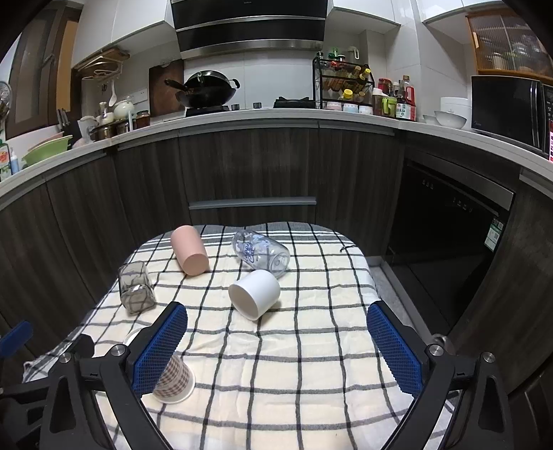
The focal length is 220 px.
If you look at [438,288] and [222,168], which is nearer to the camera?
[438,288]

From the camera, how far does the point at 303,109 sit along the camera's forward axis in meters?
0.79

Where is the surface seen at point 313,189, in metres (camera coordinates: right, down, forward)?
(0.165, -0.160, 0.972)

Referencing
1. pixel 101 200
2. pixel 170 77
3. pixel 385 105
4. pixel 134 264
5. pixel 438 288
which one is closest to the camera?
pixel 134 264

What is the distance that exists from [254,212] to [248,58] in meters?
1.07

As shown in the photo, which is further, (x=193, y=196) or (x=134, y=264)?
(x=193, y=196)

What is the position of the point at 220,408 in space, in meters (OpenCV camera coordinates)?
(-0.069, 0.222, 0.193)

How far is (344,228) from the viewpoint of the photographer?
1.07m

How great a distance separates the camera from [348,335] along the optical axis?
0.968 ft

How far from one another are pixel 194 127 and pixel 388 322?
954 millimetres

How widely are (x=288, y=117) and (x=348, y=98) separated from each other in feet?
1.74

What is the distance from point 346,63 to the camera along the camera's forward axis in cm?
97.0

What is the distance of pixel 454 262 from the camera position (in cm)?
55.6

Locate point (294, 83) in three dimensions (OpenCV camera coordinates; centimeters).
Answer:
(11.6, -94.0, 123.5)

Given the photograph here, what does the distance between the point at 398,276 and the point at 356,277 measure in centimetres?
73.0

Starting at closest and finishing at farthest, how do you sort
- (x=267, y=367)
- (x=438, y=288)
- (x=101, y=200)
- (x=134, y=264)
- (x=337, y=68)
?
(x=267, y=367), (x=134, y=264), (x=438, y=288), (x=101, y=200), (x=337, y=68)

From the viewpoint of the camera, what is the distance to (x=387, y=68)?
3.417ft

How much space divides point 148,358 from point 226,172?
92.1 cm

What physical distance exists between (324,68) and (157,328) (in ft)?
4.63

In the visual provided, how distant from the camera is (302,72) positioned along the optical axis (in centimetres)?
119.9

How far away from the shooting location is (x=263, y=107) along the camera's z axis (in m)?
1.31

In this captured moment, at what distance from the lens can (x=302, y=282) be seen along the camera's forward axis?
415 millimetres

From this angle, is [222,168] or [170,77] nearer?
[222,168]
